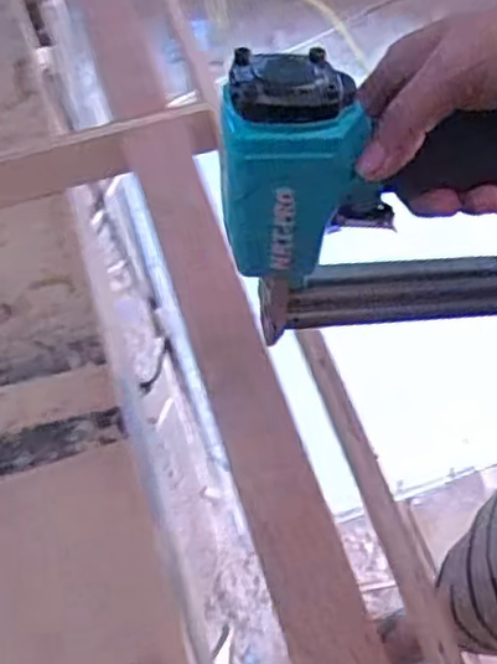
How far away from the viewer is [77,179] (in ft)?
2.396

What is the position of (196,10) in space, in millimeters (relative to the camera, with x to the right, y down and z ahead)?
(-135, -846, 2160)

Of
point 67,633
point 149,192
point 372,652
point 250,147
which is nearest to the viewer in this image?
point 250,147

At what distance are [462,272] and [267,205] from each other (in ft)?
0.472

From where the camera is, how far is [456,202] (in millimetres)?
420

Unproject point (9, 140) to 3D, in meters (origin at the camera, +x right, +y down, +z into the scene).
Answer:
(-0.206, -0.165, 0.720)

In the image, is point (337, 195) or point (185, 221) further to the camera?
point (185, 221)

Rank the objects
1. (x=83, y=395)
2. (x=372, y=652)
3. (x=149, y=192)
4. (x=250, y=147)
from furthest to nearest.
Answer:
(x=149, y=192)
(x=83, y=395)
(x=372, y=652)
(x=250, y=147)

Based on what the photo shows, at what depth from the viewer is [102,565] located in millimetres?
574

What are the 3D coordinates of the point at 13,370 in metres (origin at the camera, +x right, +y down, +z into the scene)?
(-0.178, 0.029, 0.631)

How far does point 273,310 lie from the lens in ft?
1.526

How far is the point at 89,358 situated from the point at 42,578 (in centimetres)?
16.8

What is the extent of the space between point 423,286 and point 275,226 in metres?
0.116

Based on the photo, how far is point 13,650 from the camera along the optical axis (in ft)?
1.800

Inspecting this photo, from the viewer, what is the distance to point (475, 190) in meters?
0.415

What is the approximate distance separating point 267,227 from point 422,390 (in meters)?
1.134

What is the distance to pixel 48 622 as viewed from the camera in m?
0.557

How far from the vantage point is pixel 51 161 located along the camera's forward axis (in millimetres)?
705

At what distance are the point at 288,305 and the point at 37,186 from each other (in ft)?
1.136

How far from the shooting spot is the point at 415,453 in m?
1.491

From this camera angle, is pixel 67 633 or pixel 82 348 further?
pixel 82 348

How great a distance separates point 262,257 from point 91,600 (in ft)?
0.955

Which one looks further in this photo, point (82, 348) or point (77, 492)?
point (82, 348)
